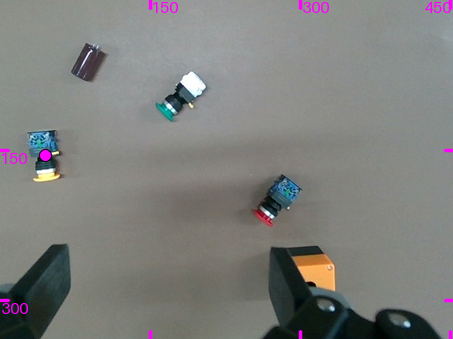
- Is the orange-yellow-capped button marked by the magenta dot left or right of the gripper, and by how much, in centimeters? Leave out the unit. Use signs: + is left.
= +21.6
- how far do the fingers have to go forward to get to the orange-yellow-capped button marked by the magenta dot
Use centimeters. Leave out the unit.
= 36.0
